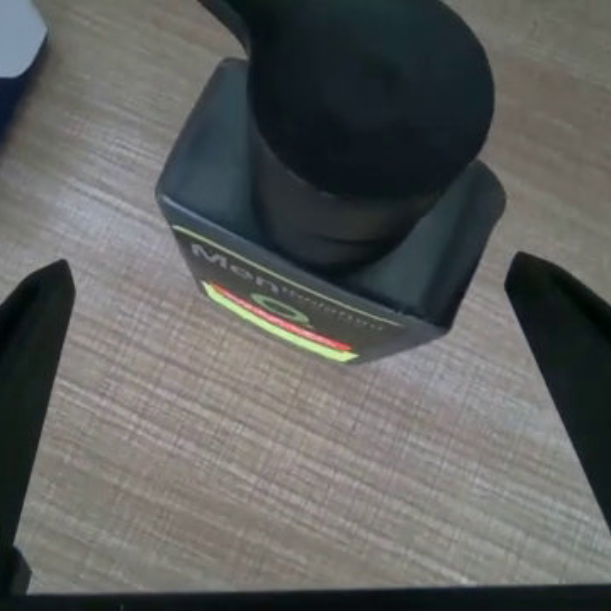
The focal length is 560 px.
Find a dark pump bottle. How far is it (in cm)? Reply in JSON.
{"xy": [331, 197], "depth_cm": 7.0}
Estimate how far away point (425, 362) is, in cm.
19.9
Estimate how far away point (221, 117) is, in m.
0.103
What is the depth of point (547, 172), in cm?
21.0
